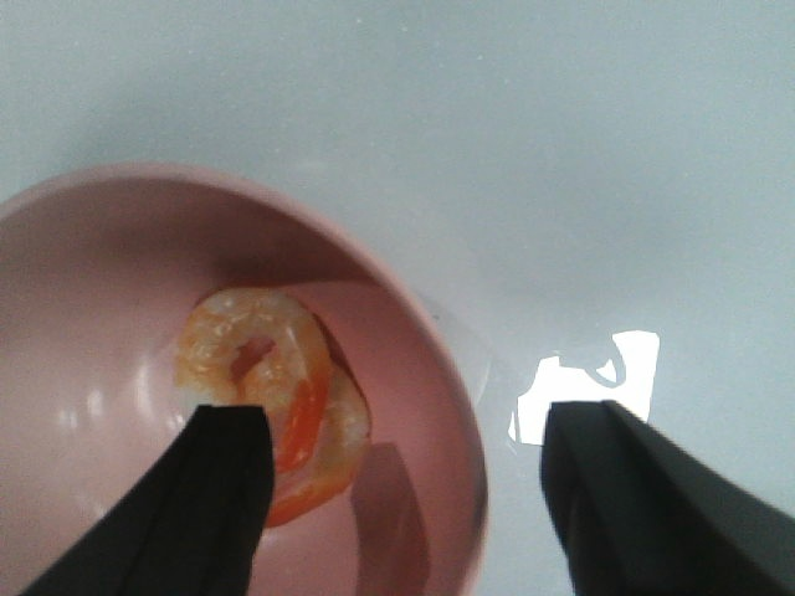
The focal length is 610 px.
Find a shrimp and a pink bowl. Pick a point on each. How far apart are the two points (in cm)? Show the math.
Shrimp: at (252, 347), depth ≈ 16.8 cm
Pink bowl: at (112, 248), depth ≈ 14.8 cm
Gap across the image ≈ 3.9 cm
Depth gap = 16.8 - 14.8 = 2.0 cm
Total distance = √(gap across the image² + depth gap²) = √(3.9² + 2.0²) = 4.4 cm
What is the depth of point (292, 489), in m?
0.18
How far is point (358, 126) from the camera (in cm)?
16.5
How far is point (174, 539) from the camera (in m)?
0.08
